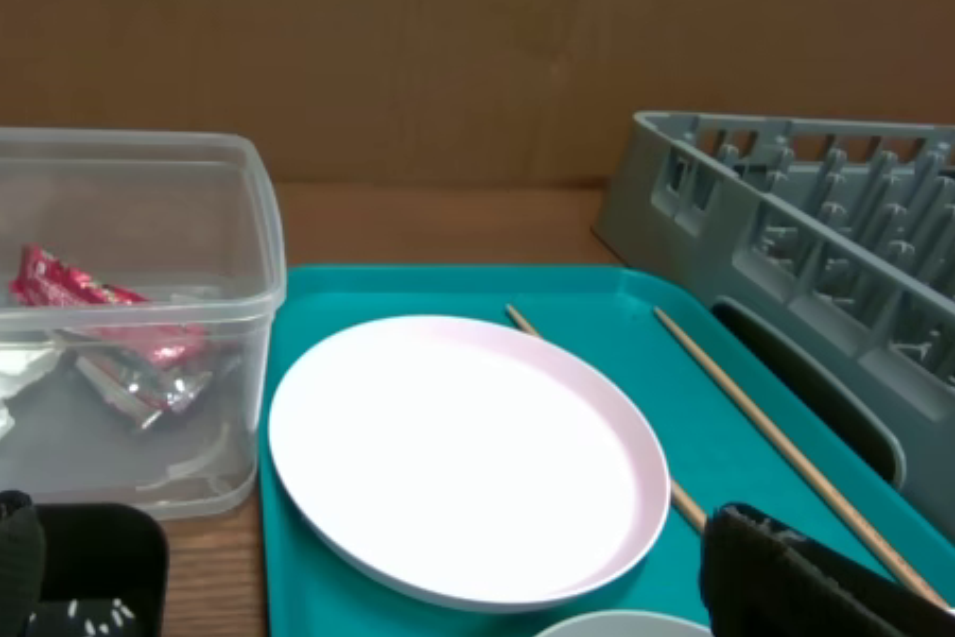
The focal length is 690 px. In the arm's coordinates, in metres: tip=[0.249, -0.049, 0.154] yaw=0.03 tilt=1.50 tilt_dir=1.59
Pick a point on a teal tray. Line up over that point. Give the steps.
Teal tray: at (342, 623)
Going straight down, the gripper lands: below the image
Gap right in the image ≈ 0.008 m
Gap up in the image ≈ 0.094 m
Image right, in the arm's axes = (cos(yaw), sin(yaw)) = (cos(0.03), sin(0.03)) = (1.000, 0.030)
Image up, in the arm's axes = (-sin(yaw), cos(yaw)) = (-0.030, 1.000)
Move = gap right × image right + gap up × image up = 0.008 × (1.000, 0.030) + 0.094 × (-0.030, 1.000) = (0.005, 0.094) m
Target = tip + move = (0.249, -0.049) + (0.005, 0.094) = (0.254, 0.045) m
Distance to move = √(0.005² + 0.094²) = 0.094 m
Lined up already (within 0.02 m)? 0.094 ≥ 0.02, so no
